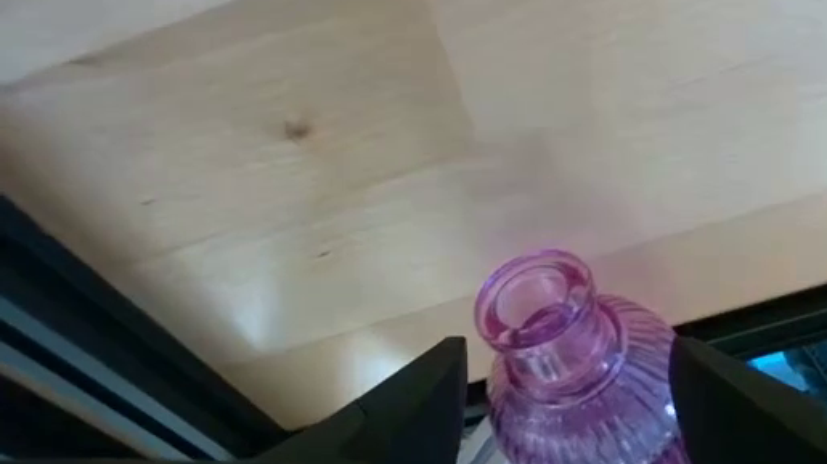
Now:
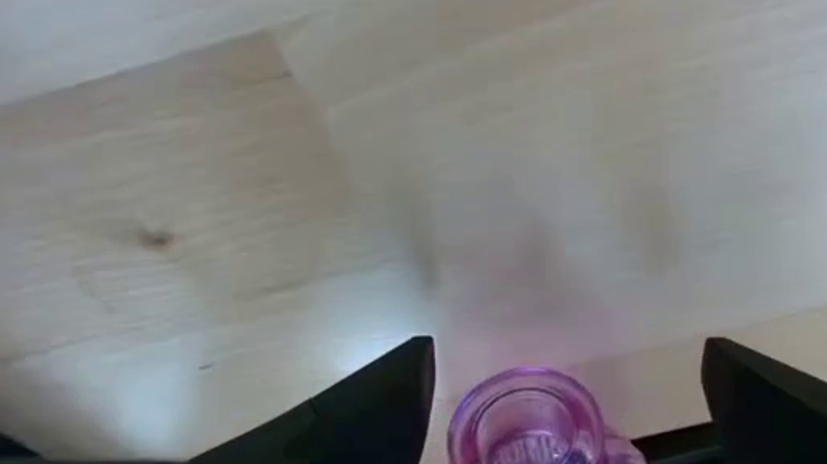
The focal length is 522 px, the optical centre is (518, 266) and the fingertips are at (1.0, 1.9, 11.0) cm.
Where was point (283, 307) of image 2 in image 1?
[382, 198]
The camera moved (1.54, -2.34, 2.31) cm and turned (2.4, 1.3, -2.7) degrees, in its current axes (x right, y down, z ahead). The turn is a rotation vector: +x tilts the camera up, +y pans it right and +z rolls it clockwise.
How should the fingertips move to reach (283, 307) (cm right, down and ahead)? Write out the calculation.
Same point in image 1: (382, 198)
Lens distortion: small
With the camera's turn undone = (382, 198) rotated by (-2.4, -1.3, 2.7) degrees = (373, 213)
Shift in y = 213 − 307 = -94 px
Pixels from centre = 213 − 266 = -53 px
Depth = (focal length × move down − pixels from centre × move ahead) / shift = (522 × (-2.34) − (-53) × 2.31) / (-94) = (-1221.48 − (-122.43)) / (-94) = -1099.05 / (-94) = 11.7 cm
Right of the camera = (x − centre x) × depth / focal length = (283 − 518) × 11.7 / 522 = -5.3 cm
Down from the camera = (y − centre y) × depth / focal length = (307 − 266) × 11.7 / 522 = 0.9 cm
Offset = (right, down, depth) − fingertips = (-5.3, 0.9, 11.7) − (1.0, 1.9, 11.0) = (-6.3, -1.0, 0.7) cm
Between the fingers? no
